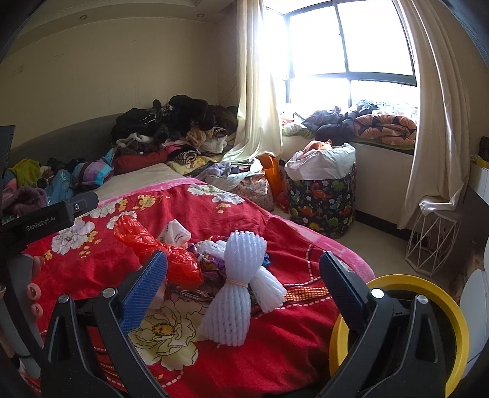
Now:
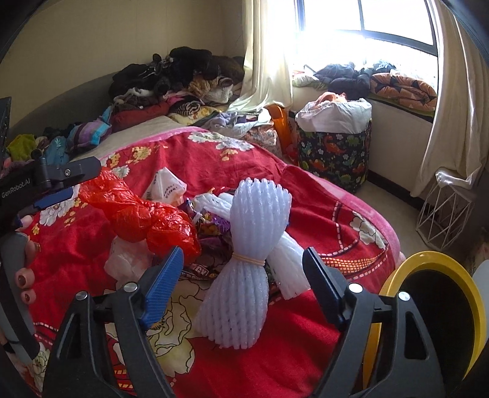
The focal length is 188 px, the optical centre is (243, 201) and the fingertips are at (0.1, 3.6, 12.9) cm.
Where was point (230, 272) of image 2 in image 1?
[224, 291]
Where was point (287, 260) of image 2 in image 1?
[265, 285]
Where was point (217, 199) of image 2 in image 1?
[215, 244]
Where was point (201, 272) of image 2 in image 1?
[204, 295]
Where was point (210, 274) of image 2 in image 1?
[210, 297]
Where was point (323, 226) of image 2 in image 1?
[297, 263]
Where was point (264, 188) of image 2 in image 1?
[247, 237]
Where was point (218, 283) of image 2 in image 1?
[216, 299]
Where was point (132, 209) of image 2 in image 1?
[155, 248]
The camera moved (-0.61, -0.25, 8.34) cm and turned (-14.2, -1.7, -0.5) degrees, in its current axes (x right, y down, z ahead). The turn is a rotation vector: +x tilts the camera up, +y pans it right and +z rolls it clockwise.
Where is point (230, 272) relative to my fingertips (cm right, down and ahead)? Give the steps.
In image 1: (224, 291)
Lens distortion: too large to triangulate
Depth by eye ≈ 14.2 cm
Right of the camera ≈ -1.0 cm
Down from the camera ≈ 5.7 cm
From the fingertips = (right, down, depth) − fingertips = (-1.0, 5.7, 14.2) − (0.1, 3.6, 12.9) = (-1.1, 2.1, 1.3) cm
Between the fingers? no
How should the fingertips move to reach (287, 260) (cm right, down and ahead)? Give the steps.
In image 1: (265, 285)
Lens distortion: too large to triangulate
Depth by eye ≈ 15.7 cm
Right of the camera ≈ 3.9 cm
Down from the camera ≈ 5.2 cm
From the fingertips = (right, down, depth) − fingertips = (3.9, 5.2, 15.7) − (0.1, 3.6, 12.9) = (3.8, 1.6, 2.8) cm
Between the fingers? no
